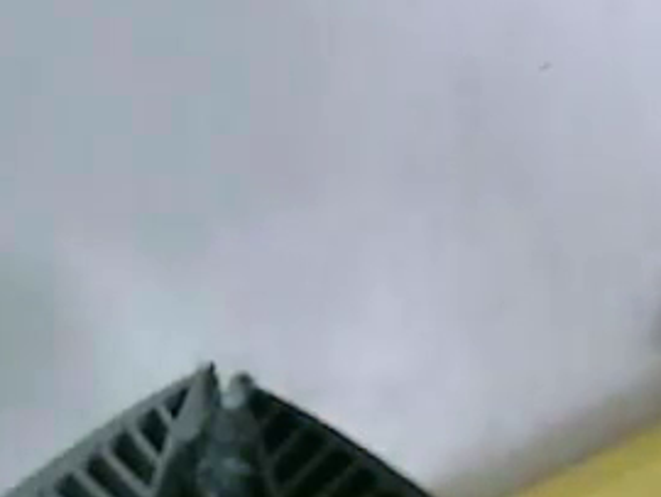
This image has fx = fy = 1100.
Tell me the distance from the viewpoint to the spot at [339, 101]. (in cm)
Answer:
The spot at [339, 101] sits about 14.4 centimeters away.
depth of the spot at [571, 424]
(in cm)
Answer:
Maybe 15.1 centimeters.
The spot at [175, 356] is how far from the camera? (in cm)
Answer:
Approximately 14.5 centimeters.
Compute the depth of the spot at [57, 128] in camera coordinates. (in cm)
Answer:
Around 14.1 centimeters.
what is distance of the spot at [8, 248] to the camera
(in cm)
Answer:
Approximately 14.1 centimeters.
